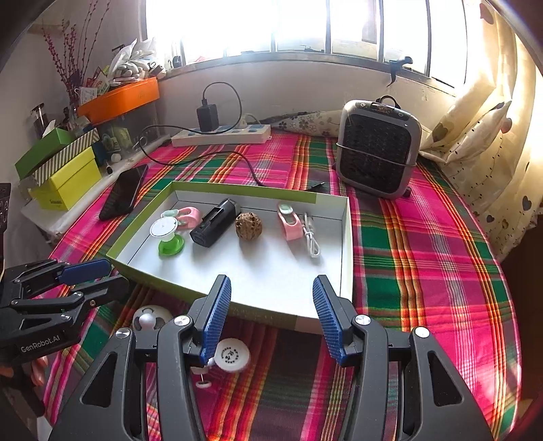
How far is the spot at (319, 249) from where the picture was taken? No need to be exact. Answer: 21 cm
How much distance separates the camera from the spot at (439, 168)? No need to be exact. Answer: 38 cm
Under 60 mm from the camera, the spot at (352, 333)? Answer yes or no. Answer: no
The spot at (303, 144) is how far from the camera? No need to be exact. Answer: 44 cm
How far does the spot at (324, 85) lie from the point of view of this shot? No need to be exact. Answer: 42 cm
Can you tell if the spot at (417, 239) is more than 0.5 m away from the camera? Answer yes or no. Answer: no
